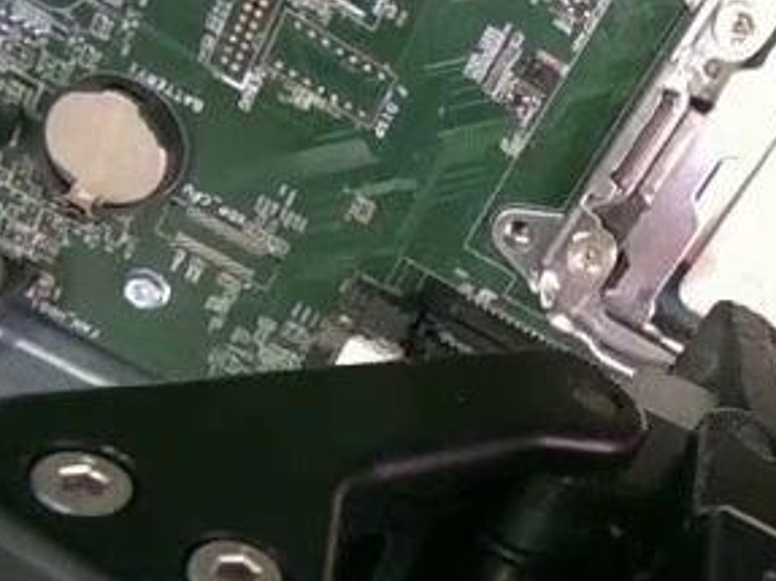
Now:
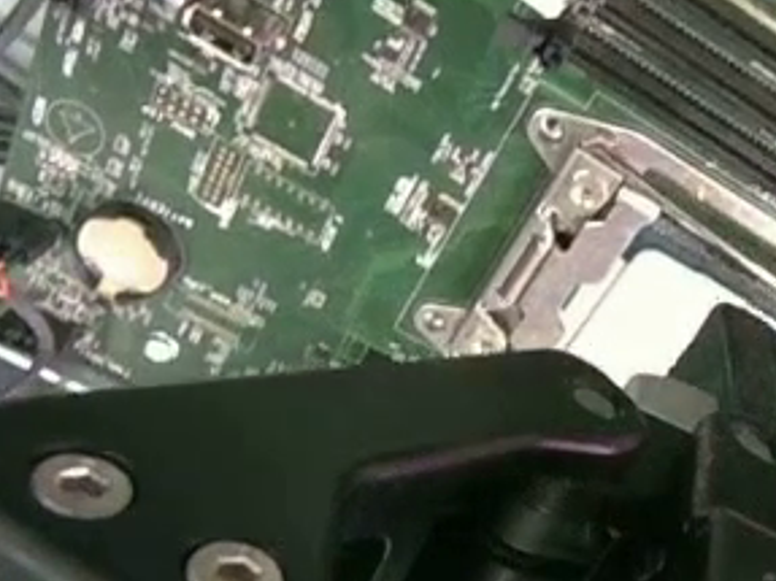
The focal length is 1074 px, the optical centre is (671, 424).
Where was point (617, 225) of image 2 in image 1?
[775, 76]
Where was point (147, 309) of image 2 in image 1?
[131, 235]
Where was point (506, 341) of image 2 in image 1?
[618, 249]
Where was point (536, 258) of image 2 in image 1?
[668, 125]
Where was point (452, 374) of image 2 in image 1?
on the gripper
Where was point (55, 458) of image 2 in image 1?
on the gripper
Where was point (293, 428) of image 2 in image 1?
on the gripper
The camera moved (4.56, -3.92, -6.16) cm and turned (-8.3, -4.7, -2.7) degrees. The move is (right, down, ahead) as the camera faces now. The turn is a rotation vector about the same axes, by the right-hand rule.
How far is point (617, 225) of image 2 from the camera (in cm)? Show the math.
In image 1: (775, 76)
Lens distortion: small
Without the rotation = (775, 76) rotated by (8.3, 4.7, 2.7) degrees = (896, -103)
Disparity in y = -103 - 225 = -328 px
Pixels from centre = -103 - 424 = -527 px
Depth = (focal length · move down - pixels from centre · move ahead) / disparity = (1074 · (-3.92) - (-527) · (-6.16)) / (-328) = (-4210.08 - 3246.32) / (-328) = -7456.4 / (-328) = 22.7 cm
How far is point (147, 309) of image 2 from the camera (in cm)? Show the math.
In image 1: (131, 235)
Lens distortion: small
Without the rotation = (131, 235) rotated by (8.3, 4.7, 2.7) degrees = (232, 56)
Disparity in y = 56 - 309 = -253 px
Pixels from centre = 56 - 424 = -368 px
Depth = (focal length · move down - pixels from centre · move ahead) / disparity = (1074 · (-3.92) - (-368) · (-6.16)) / (-253) = (-4210.08 - 2266.88) / (-253) = -6476.96 / (-253) = 25.6 cm
